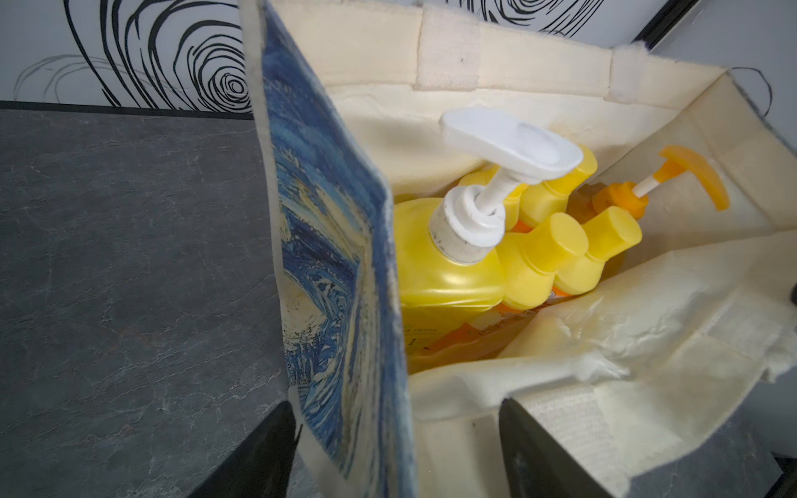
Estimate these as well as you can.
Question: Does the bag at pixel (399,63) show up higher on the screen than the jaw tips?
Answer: yes

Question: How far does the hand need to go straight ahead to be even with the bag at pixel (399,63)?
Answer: about 116 millimeters

